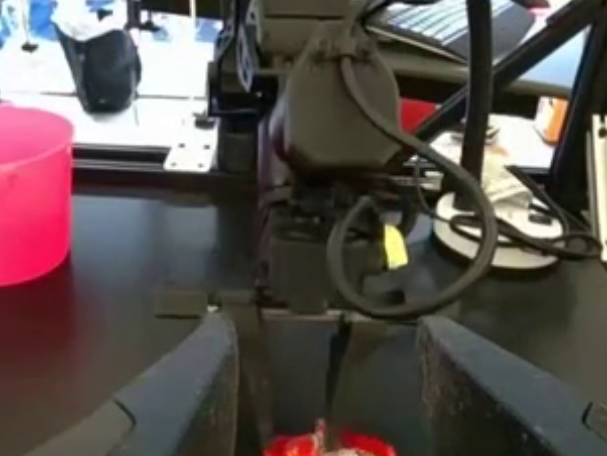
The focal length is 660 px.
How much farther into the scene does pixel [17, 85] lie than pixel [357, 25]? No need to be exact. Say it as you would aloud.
Two thousand seven hundred sixty-seven millimetres
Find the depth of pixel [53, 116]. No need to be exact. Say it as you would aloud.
Five hundred sixty-two millimetres
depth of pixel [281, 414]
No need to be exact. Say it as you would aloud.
Four hundred thirty-four millimetres
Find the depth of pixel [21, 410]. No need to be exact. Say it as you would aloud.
Four hundred fourteen millimetres
